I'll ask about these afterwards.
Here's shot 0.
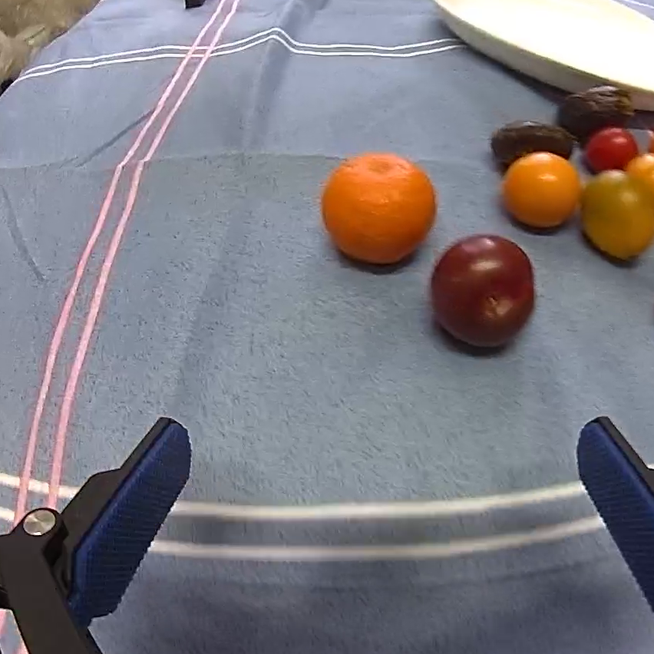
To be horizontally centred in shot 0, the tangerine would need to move left.
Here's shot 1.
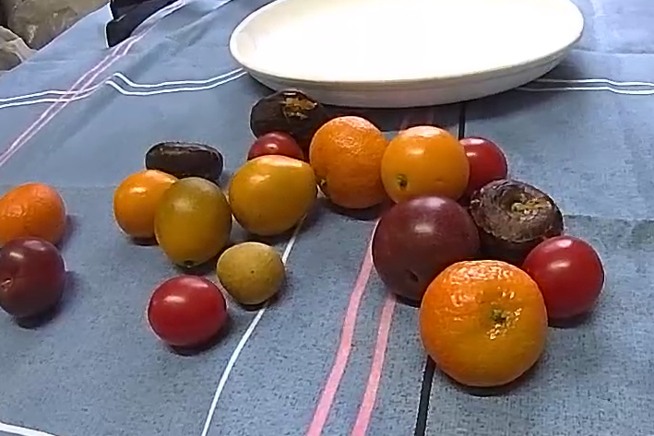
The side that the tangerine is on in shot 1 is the right.
